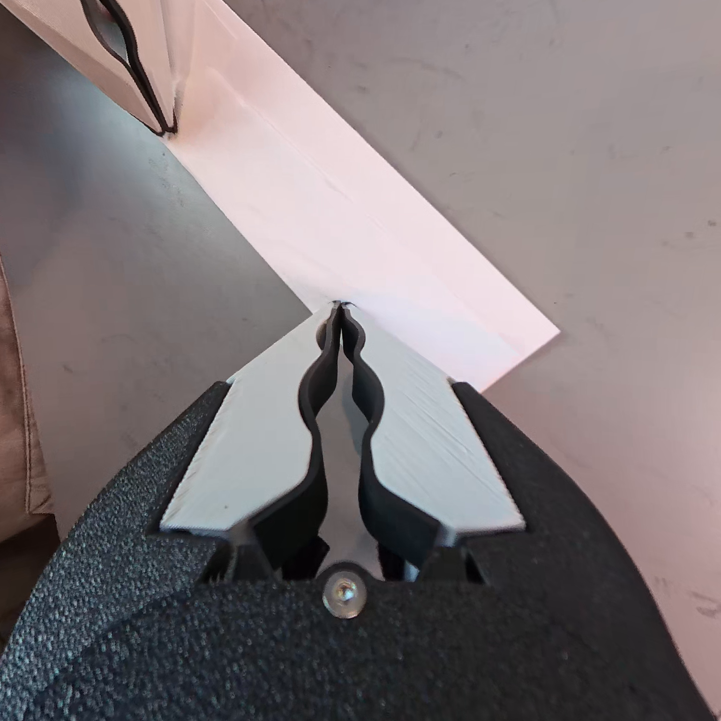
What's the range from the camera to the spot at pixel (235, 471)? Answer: 7.3 centimetres
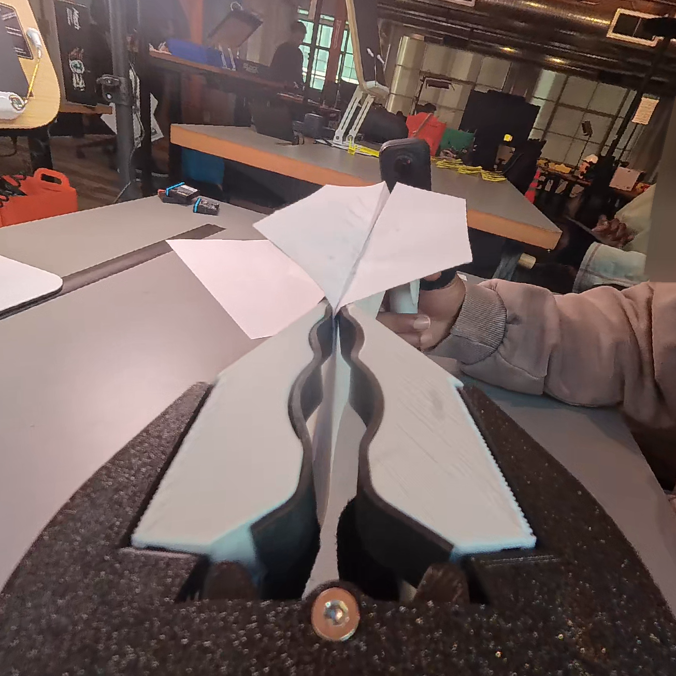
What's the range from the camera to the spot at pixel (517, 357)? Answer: 42.2 centimetres
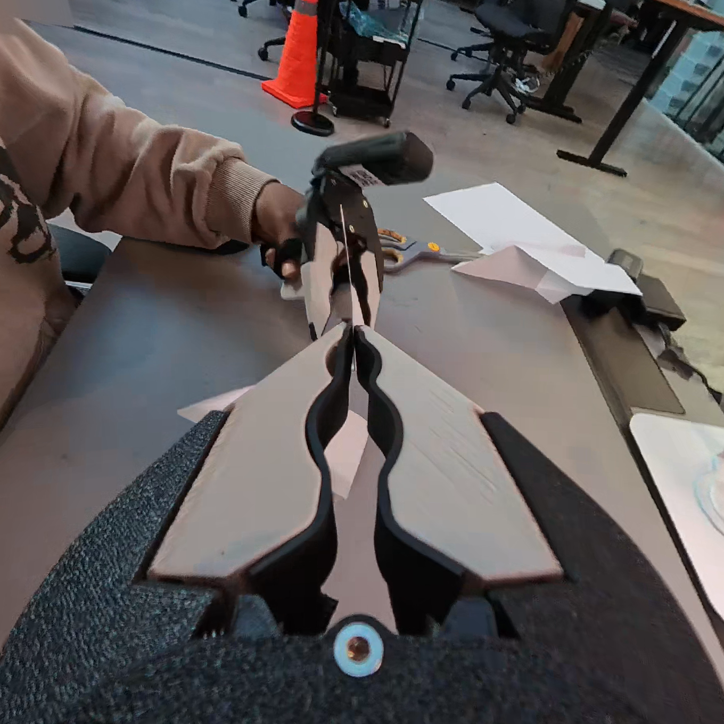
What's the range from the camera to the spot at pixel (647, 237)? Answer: 264.0 centimetres
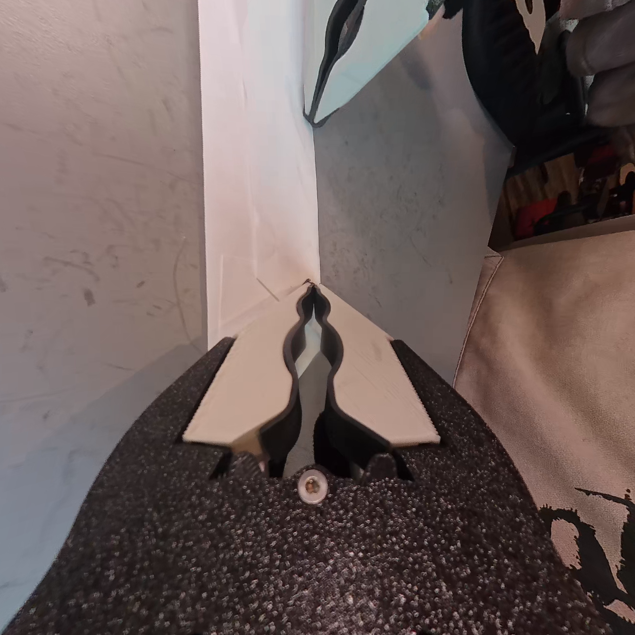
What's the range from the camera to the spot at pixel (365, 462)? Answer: 7.2 centimetres
